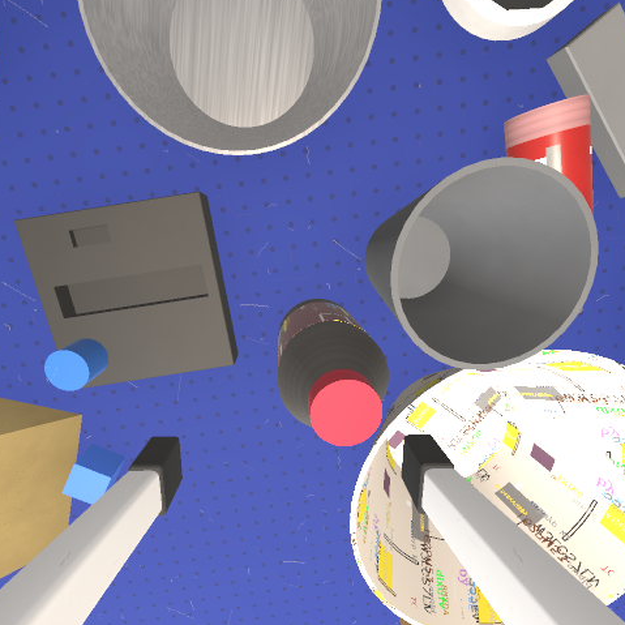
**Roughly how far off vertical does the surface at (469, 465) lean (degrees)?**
roughly 90°

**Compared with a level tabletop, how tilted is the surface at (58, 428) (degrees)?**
roughly 55°

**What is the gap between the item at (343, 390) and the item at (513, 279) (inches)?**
roughly 0.6 inches

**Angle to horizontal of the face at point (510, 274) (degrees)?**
roughly 83°

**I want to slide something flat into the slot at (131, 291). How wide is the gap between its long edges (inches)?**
roughly 0.8 inches

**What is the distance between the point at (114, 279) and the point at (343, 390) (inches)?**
roughly 7.1 inches

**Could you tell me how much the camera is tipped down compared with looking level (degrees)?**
roughly 78°

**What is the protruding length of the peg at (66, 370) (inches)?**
roughly 1.0 inches

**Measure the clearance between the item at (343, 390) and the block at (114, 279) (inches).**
roughly 1.2 inches

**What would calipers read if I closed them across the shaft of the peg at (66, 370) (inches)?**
roughly 1.0 inches

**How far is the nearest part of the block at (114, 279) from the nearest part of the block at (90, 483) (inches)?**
roughly 2.2 inches

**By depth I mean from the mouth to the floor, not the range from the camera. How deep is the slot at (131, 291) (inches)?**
roughly 0.6 inches

